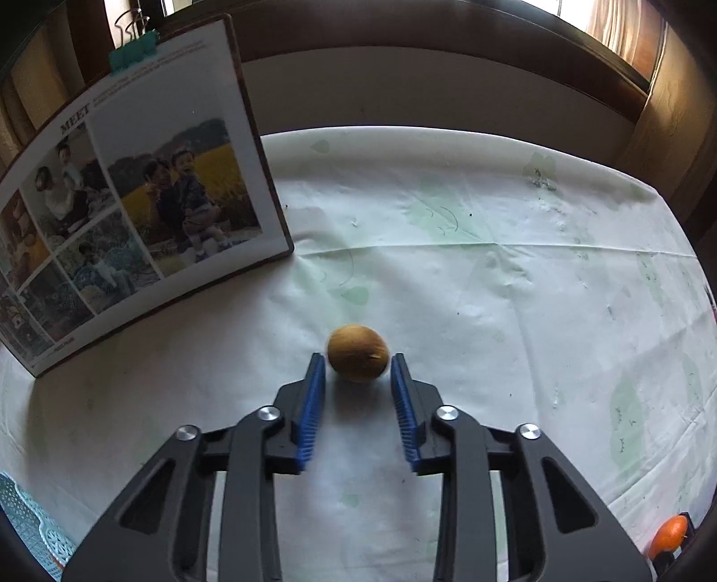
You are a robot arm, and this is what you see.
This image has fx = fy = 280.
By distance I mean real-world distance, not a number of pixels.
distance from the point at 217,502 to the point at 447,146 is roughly 28 cm
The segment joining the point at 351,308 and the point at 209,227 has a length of 9 cm.
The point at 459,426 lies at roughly 7 cm from the camera.
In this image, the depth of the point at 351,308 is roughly 14 cm.
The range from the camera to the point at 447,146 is 19 cm.
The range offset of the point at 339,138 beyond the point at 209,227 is 6 cm.
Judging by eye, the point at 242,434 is 7 cm from the camera.
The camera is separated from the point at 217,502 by 9 cm.
